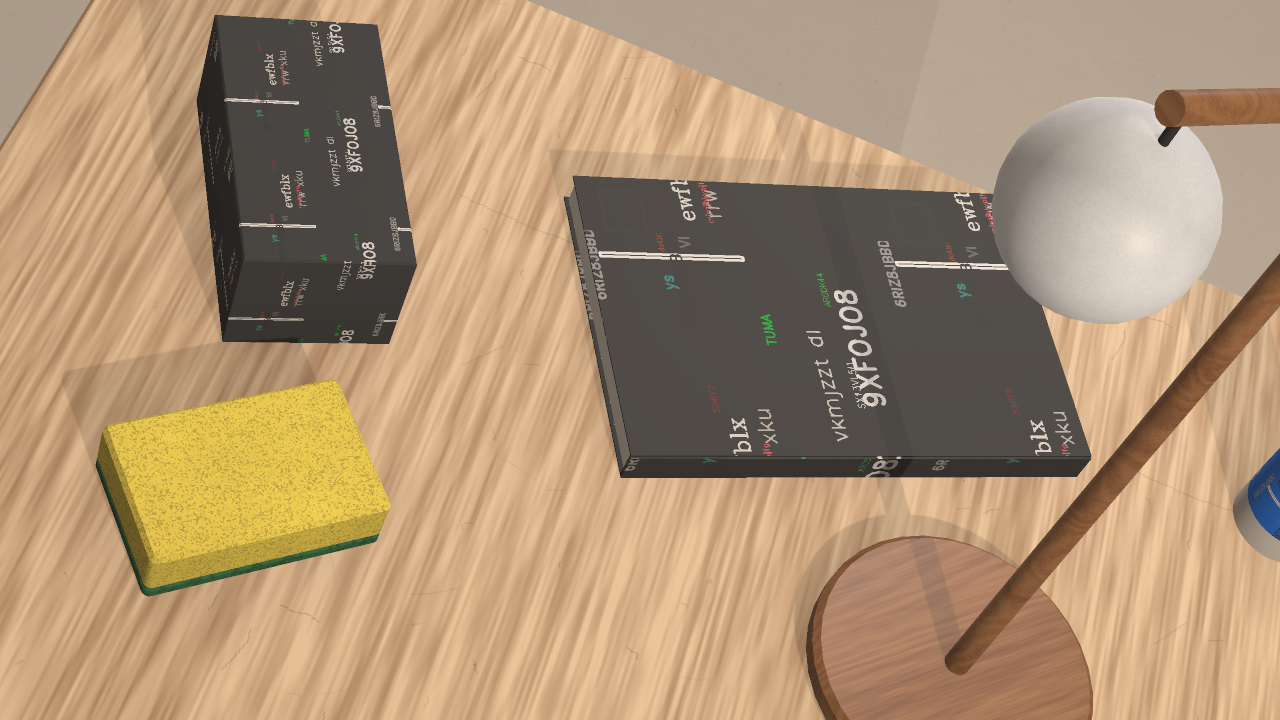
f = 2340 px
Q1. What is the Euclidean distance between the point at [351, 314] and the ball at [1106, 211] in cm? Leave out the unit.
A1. 45.5

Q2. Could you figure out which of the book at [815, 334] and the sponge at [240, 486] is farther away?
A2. book

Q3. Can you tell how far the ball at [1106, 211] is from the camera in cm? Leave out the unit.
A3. 65.7

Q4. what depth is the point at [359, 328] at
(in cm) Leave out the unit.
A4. 104.2

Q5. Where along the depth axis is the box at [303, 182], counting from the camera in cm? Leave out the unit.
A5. 101.7

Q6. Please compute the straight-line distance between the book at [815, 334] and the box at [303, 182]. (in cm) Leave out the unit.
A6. 25.6

